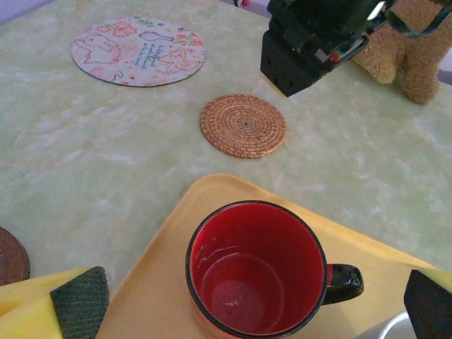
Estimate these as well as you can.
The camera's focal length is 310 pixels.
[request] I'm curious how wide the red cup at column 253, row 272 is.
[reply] To fit around the red cup at column 253, row 272, the fingers should spread 89 millimetres.
